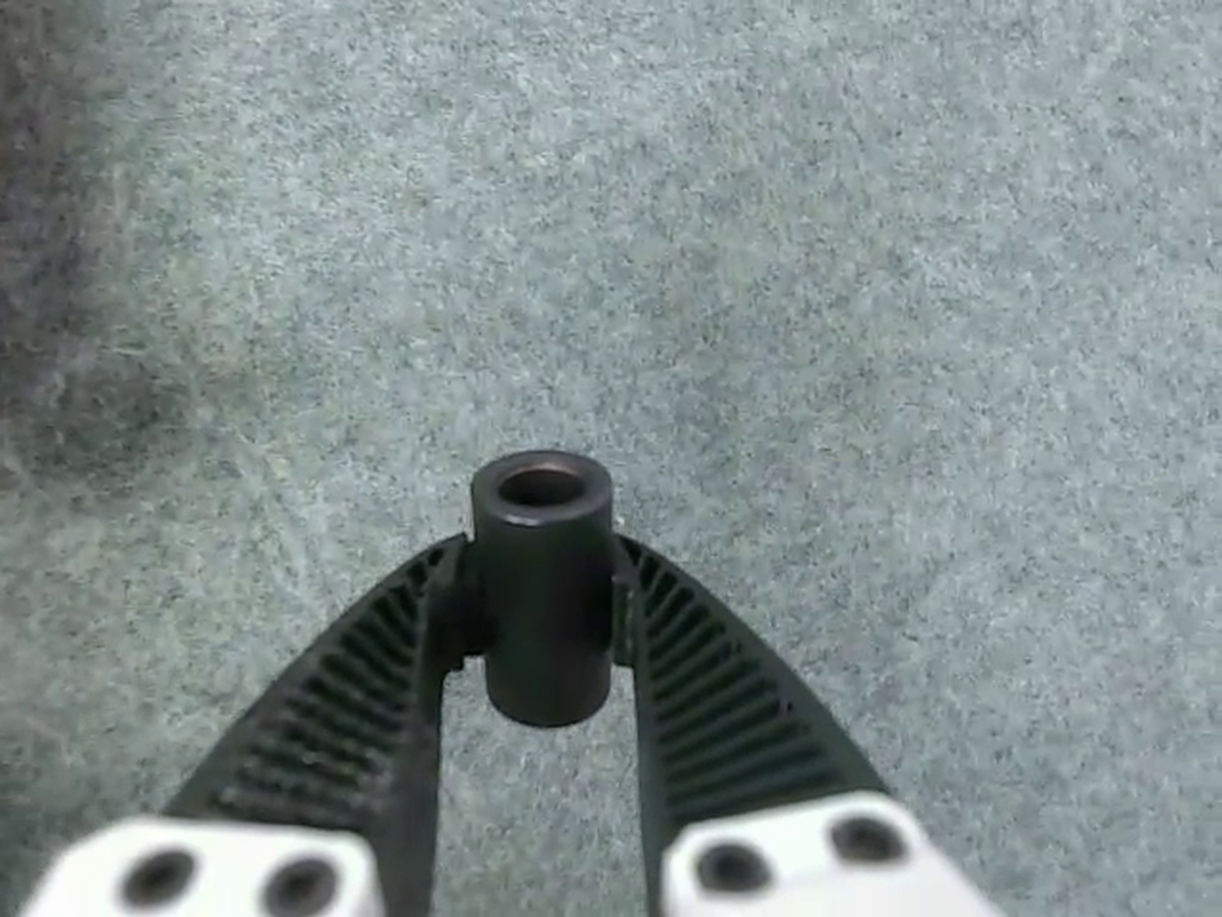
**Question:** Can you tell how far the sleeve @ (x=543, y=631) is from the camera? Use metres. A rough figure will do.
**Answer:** 0.13 metres

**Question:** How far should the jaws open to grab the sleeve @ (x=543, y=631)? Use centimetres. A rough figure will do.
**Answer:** 2 centimetres

